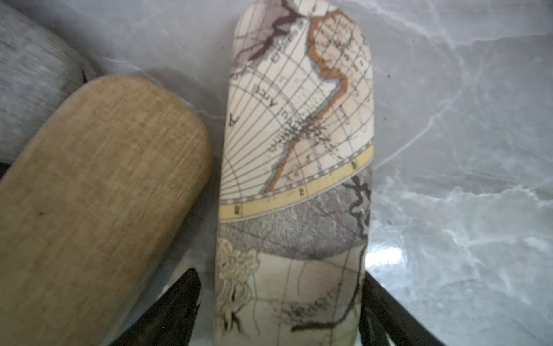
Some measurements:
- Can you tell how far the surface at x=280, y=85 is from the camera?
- That's 6.8 cm.
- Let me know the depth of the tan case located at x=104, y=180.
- I'd estimate 7.0 cm.
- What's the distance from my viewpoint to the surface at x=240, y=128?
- Approximately 6.8 cm.
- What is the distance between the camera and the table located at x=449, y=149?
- The depth is 10.5 cm.
